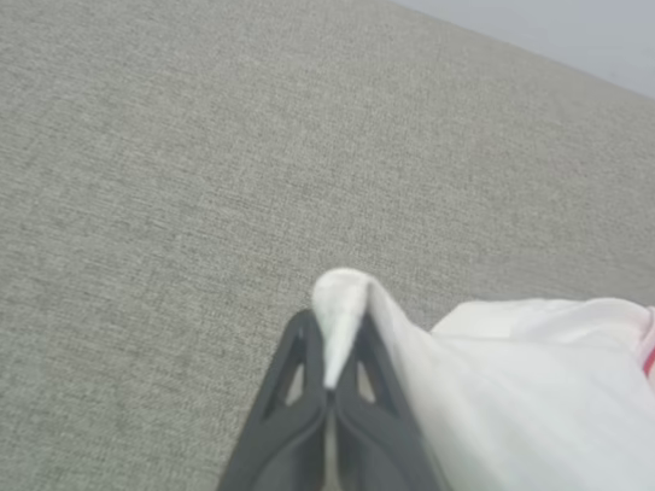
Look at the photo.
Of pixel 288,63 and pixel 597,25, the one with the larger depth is pixel 597,25.
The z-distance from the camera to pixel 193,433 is 15.7 cm.
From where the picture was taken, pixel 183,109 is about 24.6 cm away.
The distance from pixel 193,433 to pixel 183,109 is 14.0 cm.
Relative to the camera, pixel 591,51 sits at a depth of 62.3 cm.
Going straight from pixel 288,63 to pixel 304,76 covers 1.4 cm.
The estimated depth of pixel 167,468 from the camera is 15.0 cm.
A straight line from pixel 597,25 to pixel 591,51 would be 2.7 cm long.
